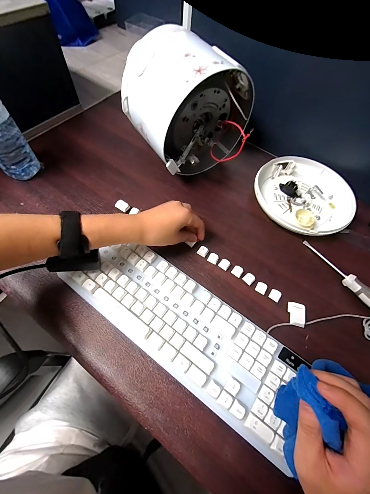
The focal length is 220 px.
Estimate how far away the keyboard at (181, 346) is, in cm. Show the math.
Edge pixels: (58, 274), (291, 477)
True size ≈ 47.4 cm
Apparent size = √((291 - 58)² + (477 - 274)²) = 309 px
Depth = focal length · true size / apparent size = 220 · 47.4 / 309 = 33.7 cm
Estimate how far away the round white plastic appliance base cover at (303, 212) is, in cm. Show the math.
Edge pixels: (255, 196), (354, 196)
True size ≈ 21.3 cm
Apparent size = 354 - 255 = 99 px
Depth = focal length · true size / apparent size = 220 · 21.3 / 99 = 47.3 cm
